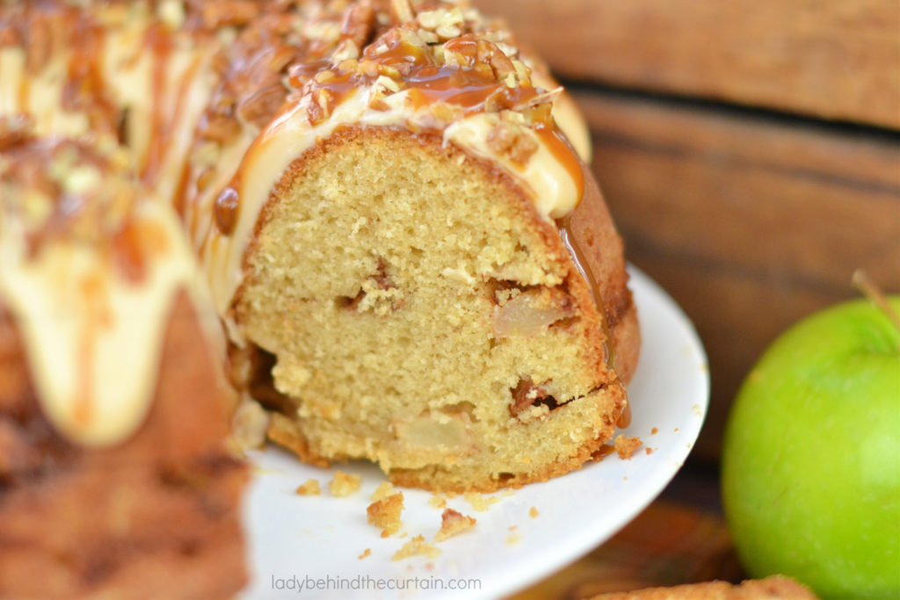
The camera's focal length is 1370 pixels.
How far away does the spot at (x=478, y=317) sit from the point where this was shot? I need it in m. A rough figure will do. 0.30
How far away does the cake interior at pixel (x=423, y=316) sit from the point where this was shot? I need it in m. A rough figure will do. 0.30
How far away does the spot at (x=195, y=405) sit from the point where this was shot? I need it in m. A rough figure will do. 0.24
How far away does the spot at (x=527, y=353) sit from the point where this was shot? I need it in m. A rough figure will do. 0.30
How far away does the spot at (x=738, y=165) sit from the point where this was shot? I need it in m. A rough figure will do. 0.38
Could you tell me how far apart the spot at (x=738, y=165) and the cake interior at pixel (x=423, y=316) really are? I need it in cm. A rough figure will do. 13
